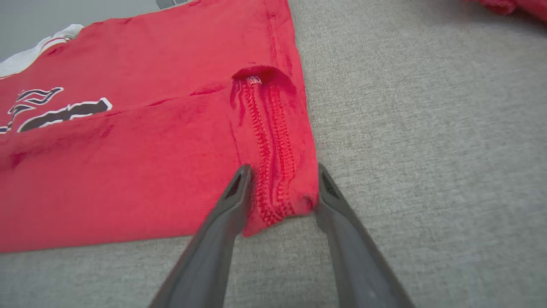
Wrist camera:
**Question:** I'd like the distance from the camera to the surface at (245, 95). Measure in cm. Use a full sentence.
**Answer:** Measured from the camera, the surface at (245, 95) is 12.1 cm away.

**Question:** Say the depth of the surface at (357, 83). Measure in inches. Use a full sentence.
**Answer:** The surface at (357, 83) is at a depth of 4.8 in.

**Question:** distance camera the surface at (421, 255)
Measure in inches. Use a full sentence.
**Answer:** From the lens, the surface at (421, 255) is about 3.1 in away.

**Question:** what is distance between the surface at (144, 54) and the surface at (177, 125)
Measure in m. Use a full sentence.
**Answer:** The surface at (144, 54) and the surface at (177, 125) sit about 0.106 m from each other.

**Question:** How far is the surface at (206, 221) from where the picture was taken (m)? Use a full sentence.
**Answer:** The surface at (206, 221) has a depth from the camera of 0.076 m.

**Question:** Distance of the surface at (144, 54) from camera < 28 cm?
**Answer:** Yes.

